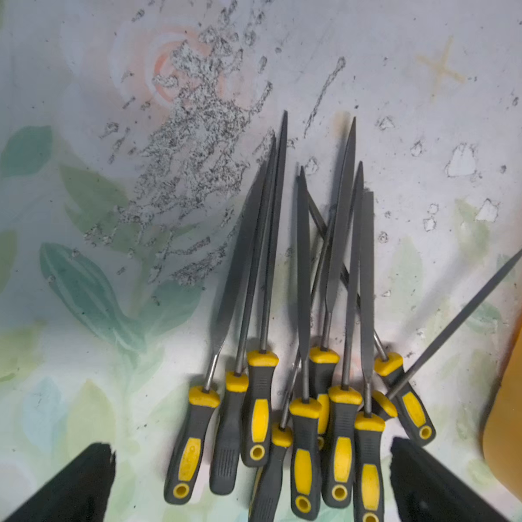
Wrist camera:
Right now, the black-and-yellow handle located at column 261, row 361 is 60 mm from the gripper tips.
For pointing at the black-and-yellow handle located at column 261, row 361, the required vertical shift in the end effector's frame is down.
